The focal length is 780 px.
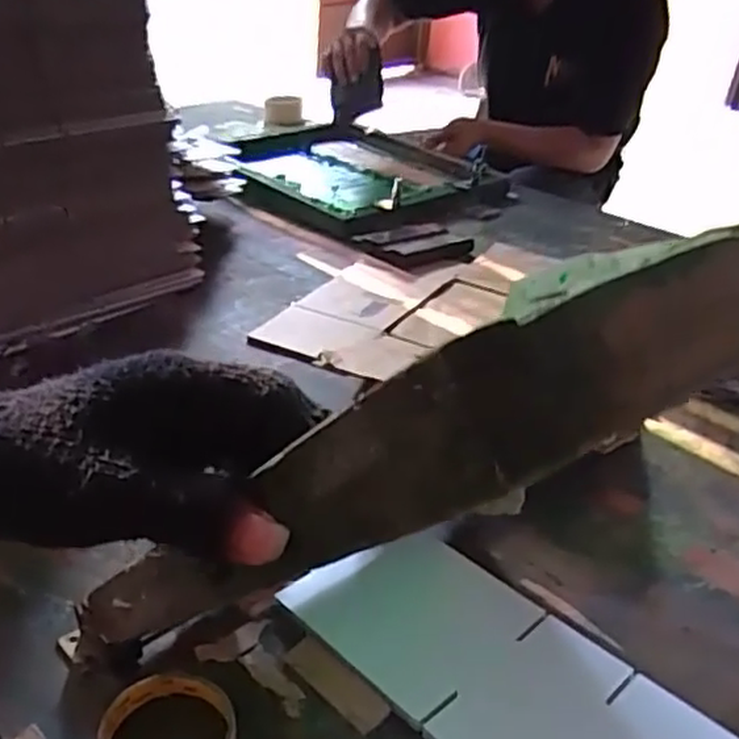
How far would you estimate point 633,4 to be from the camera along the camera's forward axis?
4.992 ft

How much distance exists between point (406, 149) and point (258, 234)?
0.481 metres

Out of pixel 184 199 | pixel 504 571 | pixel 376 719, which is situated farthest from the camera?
pixel 184 199

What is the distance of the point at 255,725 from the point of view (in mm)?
472

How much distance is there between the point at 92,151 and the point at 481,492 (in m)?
0.847

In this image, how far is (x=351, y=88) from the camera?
4.698ft

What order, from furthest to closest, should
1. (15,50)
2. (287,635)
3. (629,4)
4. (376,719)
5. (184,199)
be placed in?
(629,4), (184,199), (15,50), (287,635), (376,719)

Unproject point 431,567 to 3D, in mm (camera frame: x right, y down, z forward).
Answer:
(49, 158, 603)

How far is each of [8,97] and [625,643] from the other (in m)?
0.779

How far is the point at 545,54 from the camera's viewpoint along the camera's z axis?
1.646 meters

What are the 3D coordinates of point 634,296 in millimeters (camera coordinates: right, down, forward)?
(77, -20, 235)

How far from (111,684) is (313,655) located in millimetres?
138

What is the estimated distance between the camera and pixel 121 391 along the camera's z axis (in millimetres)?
281

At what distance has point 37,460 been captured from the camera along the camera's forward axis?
0.263 metres

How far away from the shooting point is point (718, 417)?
0.845 meters

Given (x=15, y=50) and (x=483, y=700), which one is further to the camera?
(x=15, y=50)

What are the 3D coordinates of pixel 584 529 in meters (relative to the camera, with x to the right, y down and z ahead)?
(0.186, 0.141, 0.674)

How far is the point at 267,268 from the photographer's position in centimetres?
114.6

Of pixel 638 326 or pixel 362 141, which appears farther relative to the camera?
pixel 362 141

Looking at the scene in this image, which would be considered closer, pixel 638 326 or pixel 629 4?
pixel 638 326

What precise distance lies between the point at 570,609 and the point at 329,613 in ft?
0.608

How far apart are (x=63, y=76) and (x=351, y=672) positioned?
2.292 feet

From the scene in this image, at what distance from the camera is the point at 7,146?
32.52 inches
